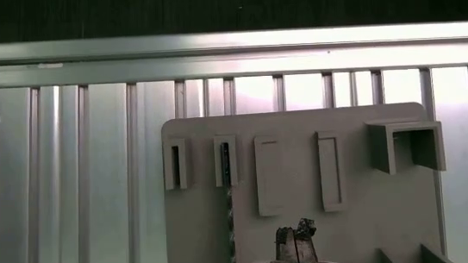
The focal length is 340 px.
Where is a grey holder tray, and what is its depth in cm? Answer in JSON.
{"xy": [352, 169], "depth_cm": 26.2}
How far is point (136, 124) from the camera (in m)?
0.271
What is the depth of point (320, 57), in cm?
27.6
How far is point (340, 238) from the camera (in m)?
0.258
